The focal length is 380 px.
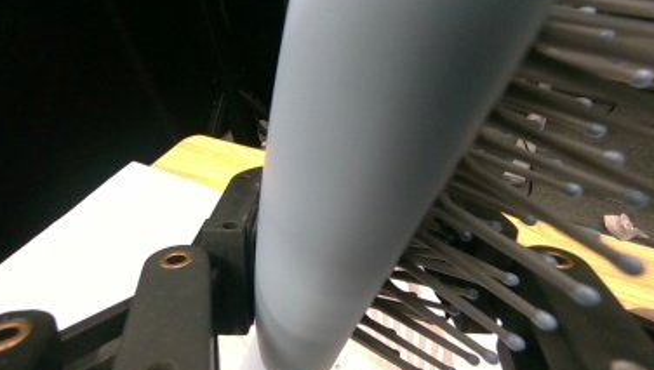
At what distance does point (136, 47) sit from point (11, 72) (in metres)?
0.37

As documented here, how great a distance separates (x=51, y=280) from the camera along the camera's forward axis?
0.35m

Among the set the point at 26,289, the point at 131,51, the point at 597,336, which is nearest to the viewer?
the point at 597,336

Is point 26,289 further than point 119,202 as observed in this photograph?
No

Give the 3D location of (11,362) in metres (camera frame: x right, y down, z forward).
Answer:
(-0.045, 0.025, 0.051)

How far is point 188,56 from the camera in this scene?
132.4cm

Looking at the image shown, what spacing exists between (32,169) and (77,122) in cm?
17.2

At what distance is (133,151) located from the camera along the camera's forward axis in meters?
1.22

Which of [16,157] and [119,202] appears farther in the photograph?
[16,157]

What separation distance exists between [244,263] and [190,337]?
0.02 meters

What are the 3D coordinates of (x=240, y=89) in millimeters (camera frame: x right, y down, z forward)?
(-333, -369, 1449)

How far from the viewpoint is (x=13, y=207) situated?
898 mm

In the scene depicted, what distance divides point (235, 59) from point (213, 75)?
107 millimetres

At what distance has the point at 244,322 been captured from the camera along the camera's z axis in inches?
3.14

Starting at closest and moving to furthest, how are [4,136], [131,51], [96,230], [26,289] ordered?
[26,289]
[96,230]
[4,136]
[131,51]

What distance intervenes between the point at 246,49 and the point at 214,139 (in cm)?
98.7

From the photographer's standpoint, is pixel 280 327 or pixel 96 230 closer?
pixel 280 327

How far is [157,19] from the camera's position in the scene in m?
1.19

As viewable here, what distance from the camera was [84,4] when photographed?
0.98 meters

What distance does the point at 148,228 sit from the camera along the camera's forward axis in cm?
38.9

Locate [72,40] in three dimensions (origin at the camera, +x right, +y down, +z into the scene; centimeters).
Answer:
(-67.2, -38.1, 96.7)

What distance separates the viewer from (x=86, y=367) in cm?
6.0

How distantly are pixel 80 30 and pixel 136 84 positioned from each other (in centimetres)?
21.9
